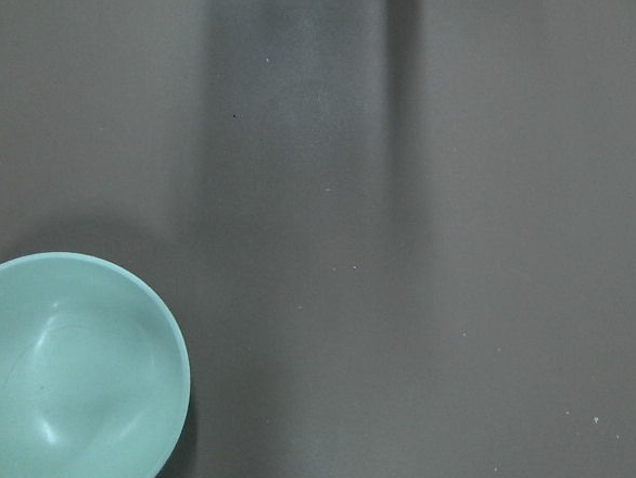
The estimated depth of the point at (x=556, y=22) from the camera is 34.2 cm.
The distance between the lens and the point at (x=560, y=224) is 32.9 cm.
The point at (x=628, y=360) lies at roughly 32.2 cm from the camera.
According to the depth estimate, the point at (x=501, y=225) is 32.7 cm from the camera.
